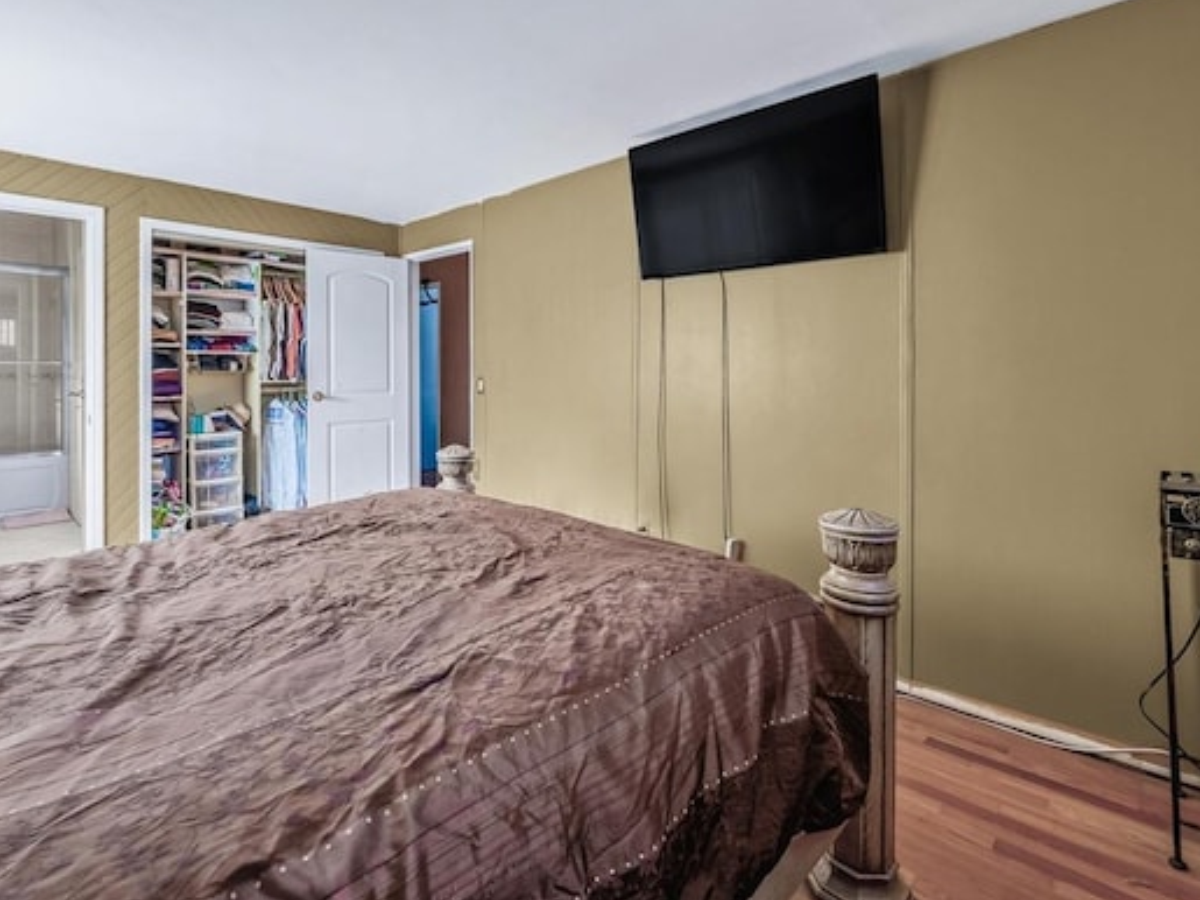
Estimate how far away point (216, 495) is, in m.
4.574
